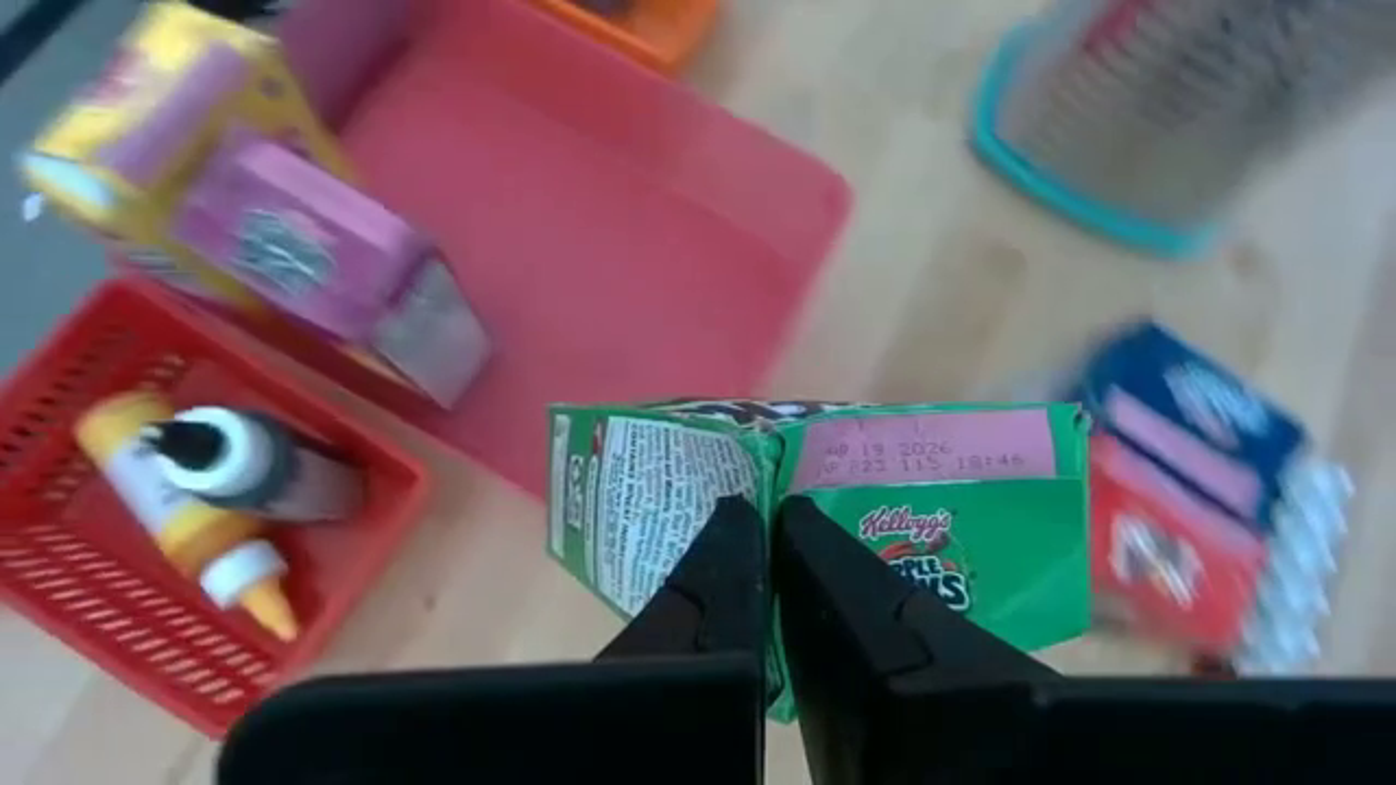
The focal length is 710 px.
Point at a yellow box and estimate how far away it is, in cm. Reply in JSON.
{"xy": [197, 79], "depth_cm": 21.7}
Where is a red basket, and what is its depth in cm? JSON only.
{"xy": [90, 581], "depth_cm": 26.7}
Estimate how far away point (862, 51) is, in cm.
40.3
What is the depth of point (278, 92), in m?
0.24
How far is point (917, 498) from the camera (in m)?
0.12
